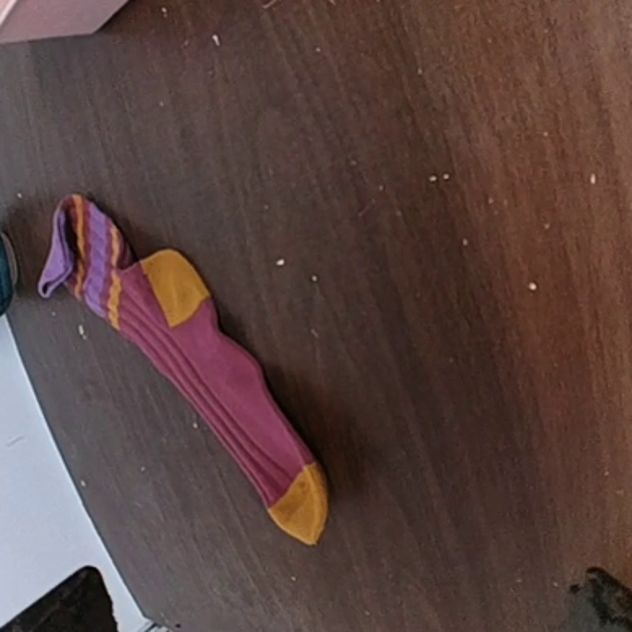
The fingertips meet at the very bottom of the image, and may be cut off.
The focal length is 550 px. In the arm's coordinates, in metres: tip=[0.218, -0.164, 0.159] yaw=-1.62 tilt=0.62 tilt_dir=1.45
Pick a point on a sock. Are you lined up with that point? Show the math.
Sock: at (155, 299)
Going straight down, the gripper lands at: (558, 345)
Gap right in the image ≈ -0.231 m
Gap up in the image ≈ -0.023 m (as if seen from straight overhead; perspective puts the point's pixel above the landing spot)
Image right, in the arm's axes = (cos(yaw), sin(yaw)) = (cos(-1.62), sin(-1.62)) = (-0.049, -0.999)
Image up, in the arm's axes = (-sin(yaw), cos(yaw)) = (0.999, -0.049)
Move = gap right * image right + gap up * image up = -0.231 * (-0.049, -0.999) + (-0.023) * (0.999, -0.049) = (-0.012, 0.232) m
Goal = tip + move = (0.218, -0.164) + (-0.012, 0.232) = (0.206, 0.068) m
Length of the move = sqrt((-0.012)^2 + 0.232^2) = 0.232 m
Lined up (within 0.02 m)? 0.232 >= 0.02, so no
